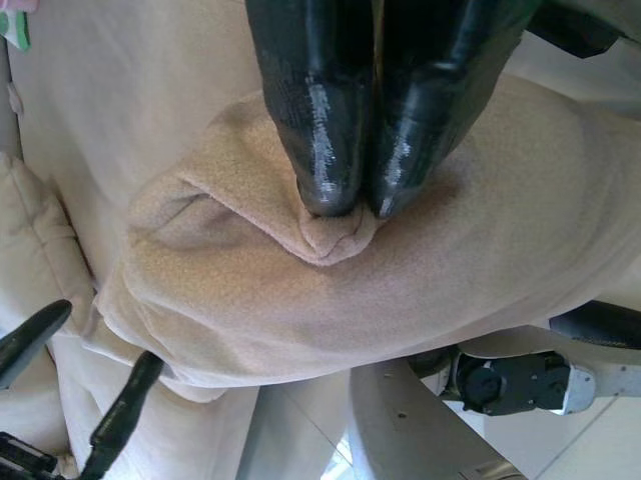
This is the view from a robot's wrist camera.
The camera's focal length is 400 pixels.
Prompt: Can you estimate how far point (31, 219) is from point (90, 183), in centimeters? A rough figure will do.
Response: 12 centimeters.

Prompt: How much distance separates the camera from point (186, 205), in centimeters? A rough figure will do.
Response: 12 centimeters.

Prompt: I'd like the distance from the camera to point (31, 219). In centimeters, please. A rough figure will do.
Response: 60 centimeters.

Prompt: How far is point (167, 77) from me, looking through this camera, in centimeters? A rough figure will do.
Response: 40 centimeters.

